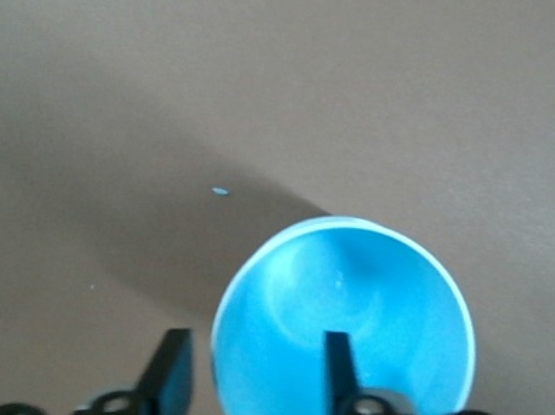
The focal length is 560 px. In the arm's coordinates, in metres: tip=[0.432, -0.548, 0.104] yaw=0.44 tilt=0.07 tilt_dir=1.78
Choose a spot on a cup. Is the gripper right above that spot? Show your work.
Cup: at (344, 317)
Where the gripper would land: (265, 305)
Offset right in the picture ≈ 0.036 m
Offset up in the picture ≈ -0.007 m
Picture right, in the arm's axes = (cos(yaw), sin(yaw)) = (cos(0.44), sin(0.44)) = (0.905, 0.426)
Picture up, in the arm's axes = (-sin(yaw), cos(yaw)) = (-0.426, 0.905)
Move = offset right * picture right + offset up * picture up = 0.036 * (0.905, 0.426) + (-0.007) * (-0.426, 0.905) = (0.036, 0.009) m
New position = tip + move = (0.432, -0.548) + (0.036, 0.009) = (0.468, -0.539) m
Length of the move = sqrt(0.036^2 + 0.009^2) = 0.037 m
Lined up (within 0.02 m)? 0.037 >= 0.02, so no
